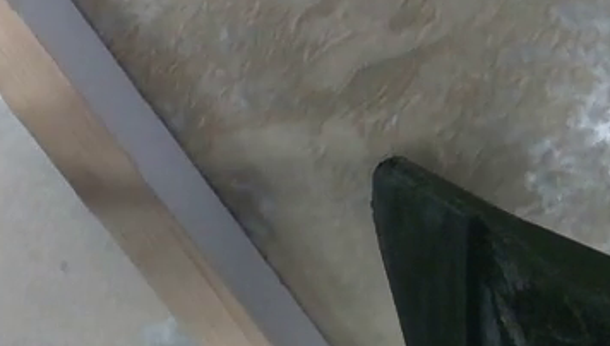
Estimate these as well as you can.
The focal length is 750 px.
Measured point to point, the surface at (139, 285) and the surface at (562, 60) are 4 inches apart.
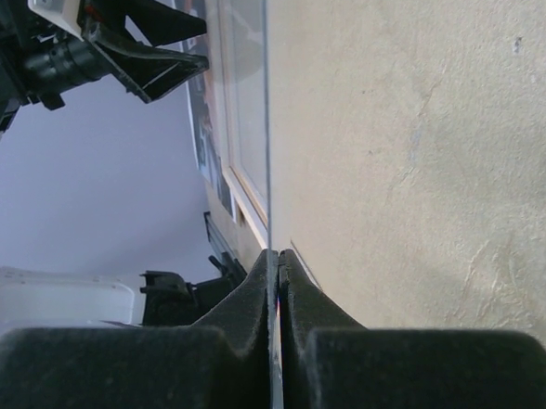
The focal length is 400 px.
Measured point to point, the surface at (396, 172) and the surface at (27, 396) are 7 inches apart.
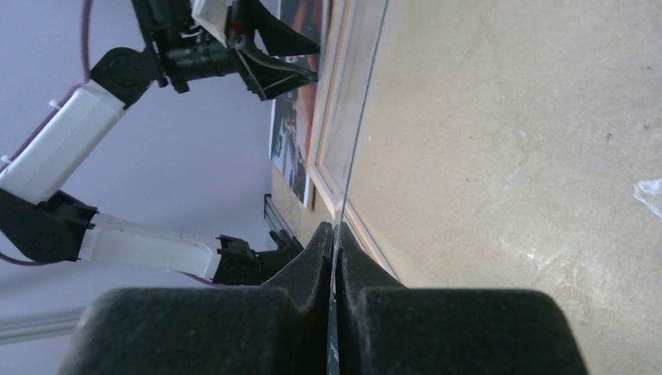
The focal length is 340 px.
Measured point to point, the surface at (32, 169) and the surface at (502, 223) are 21 inches apart.
